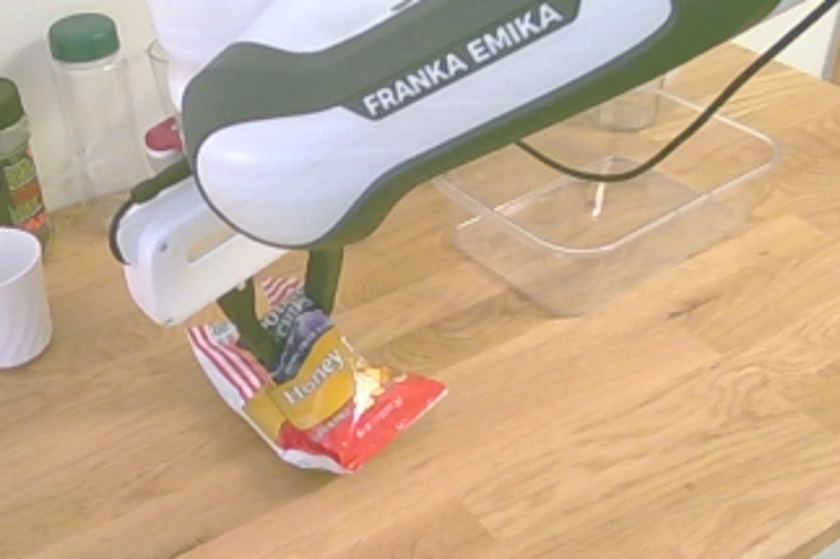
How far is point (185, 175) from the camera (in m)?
0.57
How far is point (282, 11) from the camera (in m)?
0.44
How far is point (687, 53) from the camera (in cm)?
32.6
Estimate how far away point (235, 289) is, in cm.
64.6
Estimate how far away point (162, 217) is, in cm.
57.2
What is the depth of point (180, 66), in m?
0.53
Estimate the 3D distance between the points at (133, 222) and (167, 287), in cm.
4.6
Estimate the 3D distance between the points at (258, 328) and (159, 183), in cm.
15.3
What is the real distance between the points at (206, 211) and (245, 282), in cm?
8.1
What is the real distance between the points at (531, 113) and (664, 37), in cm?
5.1
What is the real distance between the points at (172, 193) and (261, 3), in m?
0.13
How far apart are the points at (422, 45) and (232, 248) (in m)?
0.28
